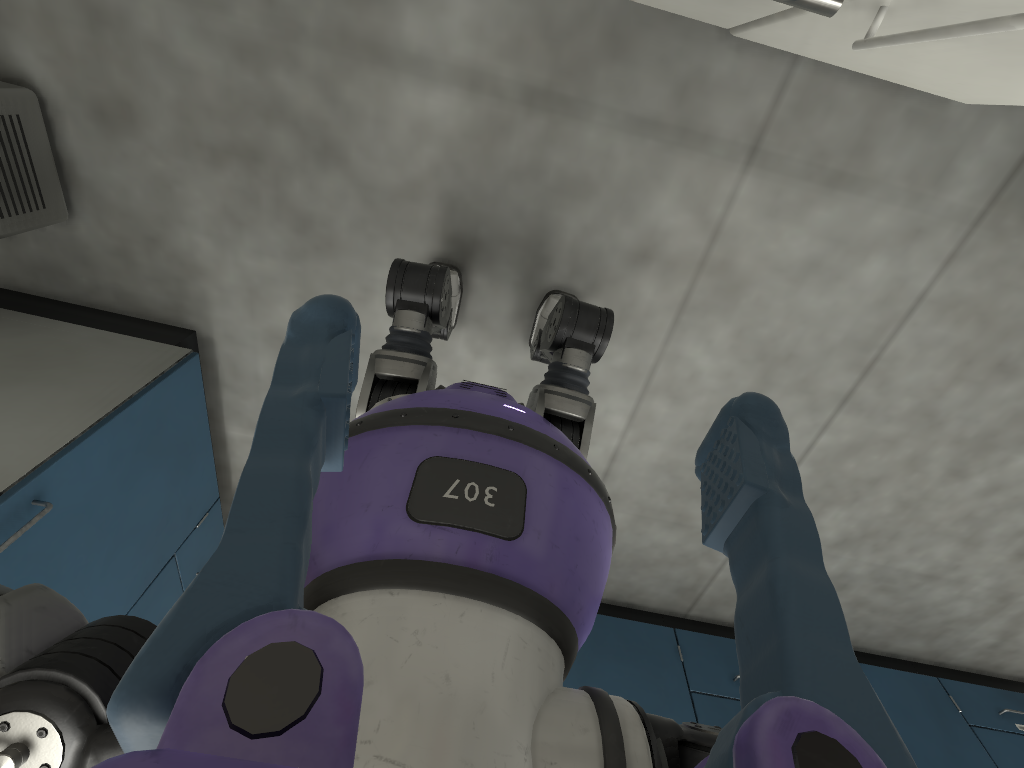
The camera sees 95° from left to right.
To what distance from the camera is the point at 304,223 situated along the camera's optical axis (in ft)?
4.090

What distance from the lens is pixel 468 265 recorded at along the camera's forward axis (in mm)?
1284

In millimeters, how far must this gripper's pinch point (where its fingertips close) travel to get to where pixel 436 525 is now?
340

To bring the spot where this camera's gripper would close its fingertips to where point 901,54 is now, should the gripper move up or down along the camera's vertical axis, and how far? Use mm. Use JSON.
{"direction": "up", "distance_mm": 534}

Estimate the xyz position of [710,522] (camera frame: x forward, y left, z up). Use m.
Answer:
(0.111, -0.047, -0.033)

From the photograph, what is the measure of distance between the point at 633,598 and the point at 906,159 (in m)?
1.758

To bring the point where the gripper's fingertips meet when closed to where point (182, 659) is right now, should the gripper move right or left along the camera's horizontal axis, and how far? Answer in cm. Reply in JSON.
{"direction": "left", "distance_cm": 4.4}

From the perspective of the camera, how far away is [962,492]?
5.310 ft

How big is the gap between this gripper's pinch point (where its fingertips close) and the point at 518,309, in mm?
1228

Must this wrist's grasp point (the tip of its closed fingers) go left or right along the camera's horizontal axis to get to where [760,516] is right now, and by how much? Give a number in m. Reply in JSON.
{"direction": "right", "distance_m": 0.044}

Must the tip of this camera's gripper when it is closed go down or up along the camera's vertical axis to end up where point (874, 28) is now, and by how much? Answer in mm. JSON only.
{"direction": "up", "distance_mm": 443}

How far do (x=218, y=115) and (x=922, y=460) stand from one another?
2.282 m

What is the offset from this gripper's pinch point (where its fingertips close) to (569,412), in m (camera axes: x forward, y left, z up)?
(0.793, -0.105, -0.056)

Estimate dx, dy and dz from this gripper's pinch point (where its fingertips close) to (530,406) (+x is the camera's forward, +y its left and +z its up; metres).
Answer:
(0.845, -0.031, -0.046)

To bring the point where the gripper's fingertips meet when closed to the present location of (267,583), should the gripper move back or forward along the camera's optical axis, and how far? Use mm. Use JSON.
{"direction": "back", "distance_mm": 75}

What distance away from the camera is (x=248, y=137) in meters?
1.144

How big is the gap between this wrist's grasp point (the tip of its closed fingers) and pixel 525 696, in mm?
340

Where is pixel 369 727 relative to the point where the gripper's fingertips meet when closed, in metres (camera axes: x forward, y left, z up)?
(0.187, 0.105, -0.235)

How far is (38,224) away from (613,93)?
1.433 meters

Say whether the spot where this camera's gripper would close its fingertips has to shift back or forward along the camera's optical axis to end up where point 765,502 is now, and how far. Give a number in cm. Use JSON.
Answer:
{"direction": "back", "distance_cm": 3.5}
